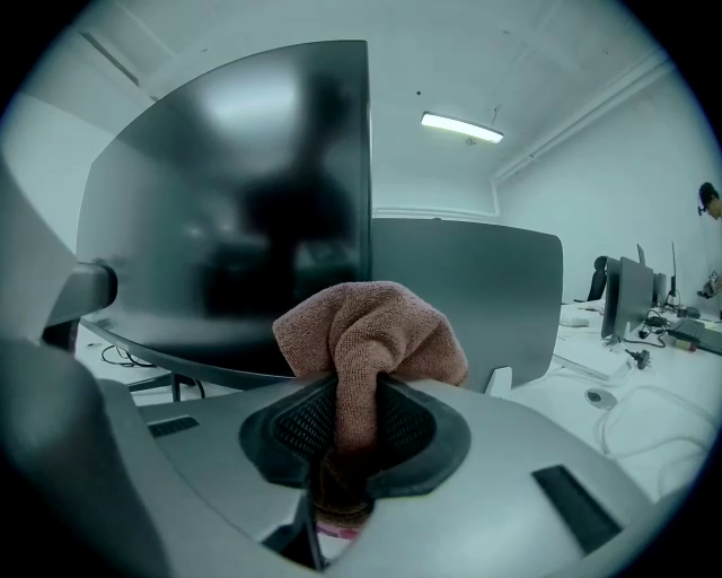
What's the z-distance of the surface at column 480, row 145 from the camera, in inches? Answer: 78.1 in from the camera.
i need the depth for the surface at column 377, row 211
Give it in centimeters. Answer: Approximately 263.0 cm.
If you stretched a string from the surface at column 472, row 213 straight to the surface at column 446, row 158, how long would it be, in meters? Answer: My estimate is 1.107 m.
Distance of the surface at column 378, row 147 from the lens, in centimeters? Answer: About 237.2 cm.
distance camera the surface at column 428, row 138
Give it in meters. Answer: Its depth is about 2.100 m.
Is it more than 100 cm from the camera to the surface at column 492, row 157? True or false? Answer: true
